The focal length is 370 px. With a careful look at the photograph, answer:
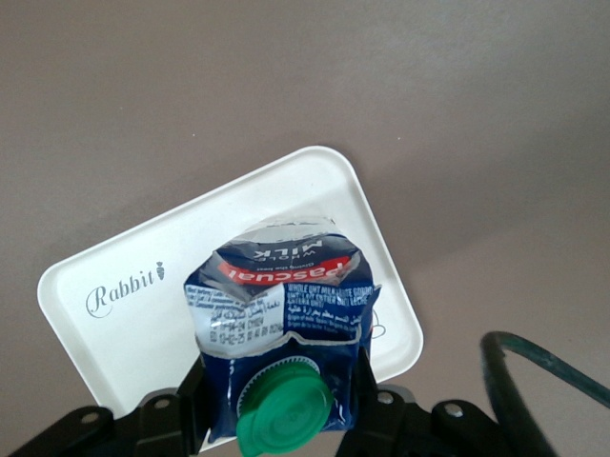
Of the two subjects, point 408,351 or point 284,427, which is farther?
point 408,351

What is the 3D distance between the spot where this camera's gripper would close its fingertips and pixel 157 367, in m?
0.23

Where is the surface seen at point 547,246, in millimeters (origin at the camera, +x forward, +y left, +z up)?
(318, -209, -14)

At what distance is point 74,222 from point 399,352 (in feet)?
1.03

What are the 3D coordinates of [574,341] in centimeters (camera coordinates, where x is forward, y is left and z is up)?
(33.2, -24.2, -10.1)

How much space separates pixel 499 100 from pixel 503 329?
20.1 centimetres

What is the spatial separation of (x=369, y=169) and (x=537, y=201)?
146 millimetres

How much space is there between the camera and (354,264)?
14.6 cm

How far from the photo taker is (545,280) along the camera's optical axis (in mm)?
323

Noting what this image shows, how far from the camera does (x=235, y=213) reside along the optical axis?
1.030ft

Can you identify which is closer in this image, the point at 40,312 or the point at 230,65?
the point at 230,65

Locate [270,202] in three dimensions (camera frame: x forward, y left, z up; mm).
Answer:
(312, 31, 23)

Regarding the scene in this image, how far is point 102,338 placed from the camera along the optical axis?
1.097ft

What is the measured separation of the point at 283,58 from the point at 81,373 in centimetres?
33.4

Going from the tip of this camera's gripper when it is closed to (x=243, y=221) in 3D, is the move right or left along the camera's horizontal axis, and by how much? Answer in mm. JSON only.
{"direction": "left", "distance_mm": 44}

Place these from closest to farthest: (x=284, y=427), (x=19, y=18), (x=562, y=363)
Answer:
(x=284, y=427)
(x=19, y=18)
(x=562, y=363)

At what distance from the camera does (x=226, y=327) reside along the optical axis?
12.4 centimetres

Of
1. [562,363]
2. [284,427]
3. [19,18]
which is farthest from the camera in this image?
[562,363]

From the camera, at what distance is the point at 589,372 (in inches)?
13.25

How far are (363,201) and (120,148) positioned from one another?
0.694 ft

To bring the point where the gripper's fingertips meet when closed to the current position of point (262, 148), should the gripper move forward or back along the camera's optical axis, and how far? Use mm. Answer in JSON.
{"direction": "forward", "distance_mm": 146}

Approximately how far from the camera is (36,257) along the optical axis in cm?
33.1

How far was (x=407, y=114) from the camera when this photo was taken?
303mm

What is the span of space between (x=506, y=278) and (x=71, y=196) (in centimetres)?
39.0

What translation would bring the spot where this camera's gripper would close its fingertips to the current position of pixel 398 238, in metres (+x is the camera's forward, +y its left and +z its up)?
(0.157, -0.090, 0.052)

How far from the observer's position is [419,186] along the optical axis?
0.31 metres
